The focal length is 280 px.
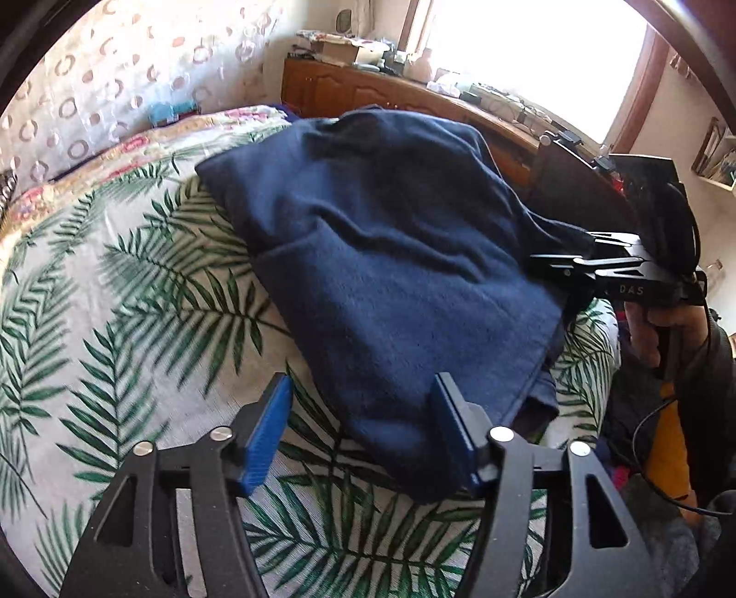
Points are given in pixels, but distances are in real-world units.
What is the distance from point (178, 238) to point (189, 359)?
0.10 m

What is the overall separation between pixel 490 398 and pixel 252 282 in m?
0.14

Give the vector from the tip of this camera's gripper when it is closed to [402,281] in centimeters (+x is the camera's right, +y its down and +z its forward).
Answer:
(2.1, -4.8, 1.3)

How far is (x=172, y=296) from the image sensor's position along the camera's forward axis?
0.446 feet

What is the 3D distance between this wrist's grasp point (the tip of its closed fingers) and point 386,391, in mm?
24

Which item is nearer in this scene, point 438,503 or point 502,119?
point 438,503

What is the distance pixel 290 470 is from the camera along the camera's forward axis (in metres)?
0.10

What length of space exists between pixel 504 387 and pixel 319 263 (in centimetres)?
10.7

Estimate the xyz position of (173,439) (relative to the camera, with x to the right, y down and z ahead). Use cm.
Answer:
(-8.2, 5.8, 9.5)

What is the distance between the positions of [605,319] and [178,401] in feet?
1.24

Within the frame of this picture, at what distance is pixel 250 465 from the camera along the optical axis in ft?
0.22

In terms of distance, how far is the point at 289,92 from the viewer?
5.116ft

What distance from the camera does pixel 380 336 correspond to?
0.12 meters

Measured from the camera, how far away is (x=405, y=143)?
0.610 feet

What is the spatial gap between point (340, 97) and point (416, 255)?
1.70 m

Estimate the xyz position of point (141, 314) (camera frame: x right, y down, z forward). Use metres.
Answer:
(-0.122, 0.003, 0.124)

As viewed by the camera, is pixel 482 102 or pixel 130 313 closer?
pixel 130 313

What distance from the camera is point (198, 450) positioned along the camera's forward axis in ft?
0.21

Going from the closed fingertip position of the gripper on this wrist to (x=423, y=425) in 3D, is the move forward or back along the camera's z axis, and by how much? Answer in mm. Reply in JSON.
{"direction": "back", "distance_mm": 26}

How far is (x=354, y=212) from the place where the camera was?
168mm

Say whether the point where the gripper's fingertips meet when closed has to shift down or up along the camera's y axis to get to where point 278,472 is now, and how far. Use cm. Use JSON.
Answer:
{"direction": "down", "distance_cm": 3.4}

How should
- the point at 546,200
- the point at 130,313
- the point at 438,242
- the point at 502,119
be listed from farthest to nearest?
the point at 502,119, the point at 546,200, the point at 438,242, the point at 130,313

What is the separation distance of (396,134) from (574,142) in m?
1.26

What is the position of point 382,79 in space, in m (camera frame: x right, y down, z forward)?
(0.116, -1.184, 1.112)

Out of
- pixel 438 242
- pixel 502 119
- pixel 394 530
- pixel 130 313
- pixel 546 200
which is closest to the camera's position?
pixel 394 530

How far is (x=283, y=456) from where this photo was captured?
0.350 ft

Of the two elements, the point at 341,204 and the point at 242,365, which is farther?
the point at 341,204
